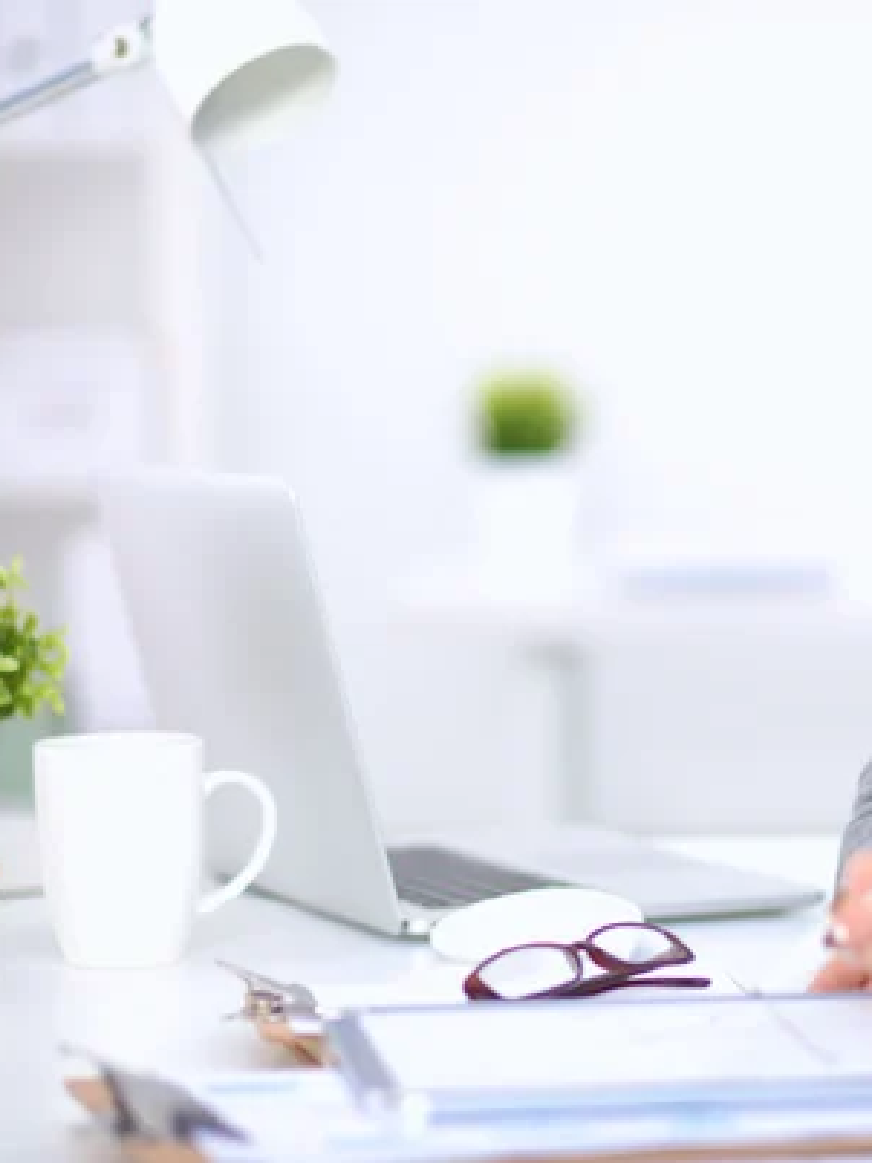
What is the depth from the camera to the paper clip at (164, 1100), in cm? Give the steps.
Opposite edges: (60, 1047), (246, 1138)
Real size parallel to the image plane: about 8.4 cm
Apparent size = sqrt((246 - 60)^2 + (1138 - 1047)^2) = 207 px
Focal length: about 3570 px
Depth = focal length * real size / apparent size = 3570 * 8.4 / 207 = 144.9 cm
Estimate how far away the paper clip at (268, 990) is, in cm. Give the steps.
Opposite edges: (217, 965), (315, 995)
Real size parallel to the image plane: about 4.8 cm
Apparent size = sqrt((315 - 217)^2 + (995 - 965)^2) = 102 px
Depth = focal length * real size / apparent size = 3570 * 4.8 / 102 = 168.0 cm
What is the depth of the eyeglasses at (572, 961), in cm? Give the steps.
Opposite edges: (464, 976), (696, 958)
Real size parallel to the image plane: about 11.1 cm
Apparent size = sqrt((696 - 464)^2 + (976 - 958)^2) = 233 px
Depth = focal length * real size / apparent size = 3570 * 11.1 / 233 = 170.1 cm
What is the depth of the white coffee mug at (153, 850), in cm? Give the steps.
Opposite edges: (35, 839), (276, 839)
Real size parallel to the image plane: about 12.3 cm
Apparent size = 276 - 35 = 241 px
Depth = focal length * real size / apparent size = 3570 * 12.3 / 241 = 182.2 cm
